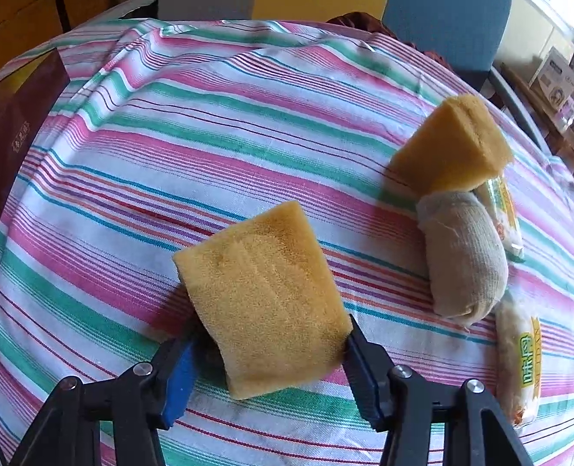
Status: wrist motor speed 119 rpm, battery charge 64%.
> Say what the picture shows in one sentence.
A black two-fingered gripper is positioned around a tan hexagonal block on a striped cloth, with several other small objects off to the right.
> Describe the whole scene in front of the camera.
A tan hexagonal foam-like block sits between two black gripper fingers above a cloth with pink, green, blue and white stripes. On the right are another tan block, a greyish rounded object and some items in clear, printed wrapping. Parts of a dark red object and a blue-grey surface show at the edges of the view.
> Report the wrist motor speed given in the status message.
The wrist motor speed is 119 rpm.
> If I'm looking through this camera, how far away is the striped cloth at (234,126) (meters)? Reply in plain English.
The depth at the striped cloth at (234,126) is 0.179 m.
> Identify the one closer to the camera: the spot at pixel (293,284) or the spot at pixel (447,232). Reply in plain English.
Between the spot at pixel (293,284) and the spot at pixel (447,232), the one that comes first in depth is the spot at pixel (293,284).
> In three-dimensional space, how far apart are the striped cloth at (234,126) and the spot at pixel (104,79) (meters)? Reply in plain English.
The real-world distance between the striped cloth at (234,126) and the spot at pixel (104,79) is approximately 0.155 m.
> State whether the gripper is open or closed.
Open, around a tan block
> Compute the depth of the spot at pixel (278,432) in camera coordinates. Give it in meters. Reply in plain English.
The spot at pixel (278,432) has a depth from the camera of 0.096 m.
